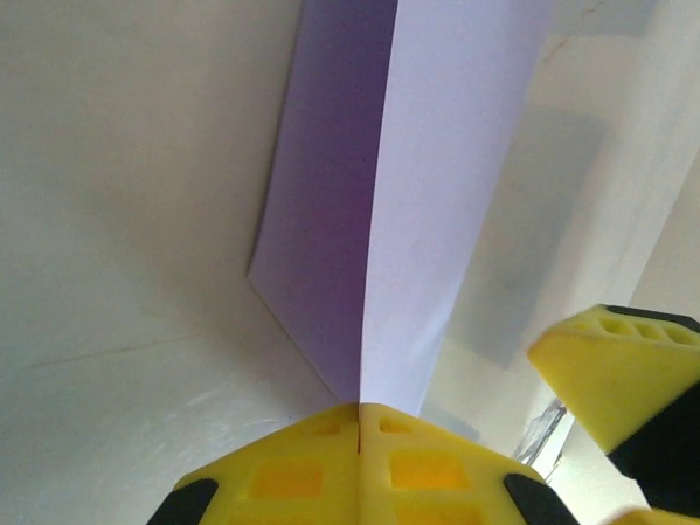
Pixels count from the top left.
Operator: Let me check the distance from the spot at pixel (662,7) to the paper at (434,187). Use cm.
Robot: 19.5 cm
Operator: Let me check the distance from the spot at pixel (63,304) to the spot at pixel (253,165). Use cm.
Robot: 3.7 cm
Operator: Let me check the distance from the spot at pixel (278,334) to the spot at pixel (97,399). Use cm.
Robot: 3.9 cm
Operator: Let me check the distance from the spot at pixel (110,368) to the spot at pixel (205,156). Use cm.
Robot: 3.9 cm
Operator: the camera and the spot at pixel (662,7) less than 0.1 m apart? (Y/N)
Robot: N
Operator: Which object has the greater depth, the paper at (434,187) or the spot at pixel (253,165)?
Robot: the paper at (434,187)
